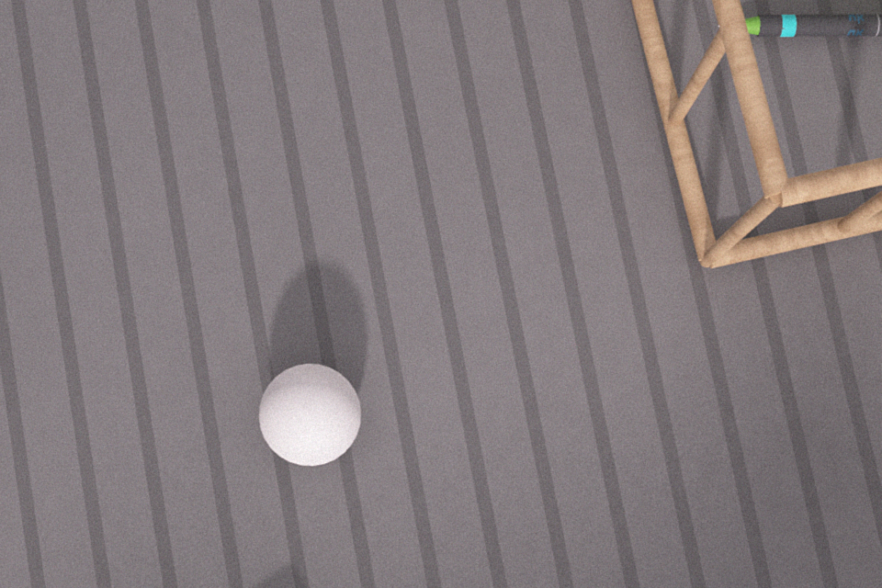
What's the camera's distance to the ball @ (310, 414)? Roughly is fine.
It's about 453 millimetres away.
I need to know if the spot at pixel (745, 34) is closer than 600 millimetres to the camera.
Yep.
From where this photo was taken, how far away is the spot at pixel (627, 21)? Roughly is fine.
Depth: 509 millimetres.
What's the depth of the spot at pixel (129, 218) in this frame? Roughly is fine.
Roughly 499 millimetres from the viewpoint.
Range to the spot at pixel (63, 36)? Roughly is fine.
The camera is 510 millimetres from the spot at pixel (63, 36).
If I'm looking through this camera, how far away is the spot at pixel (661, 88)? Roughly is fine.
Close to 497 millimetres.
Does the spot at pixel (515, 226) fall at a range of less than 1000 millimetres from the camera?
Yep.
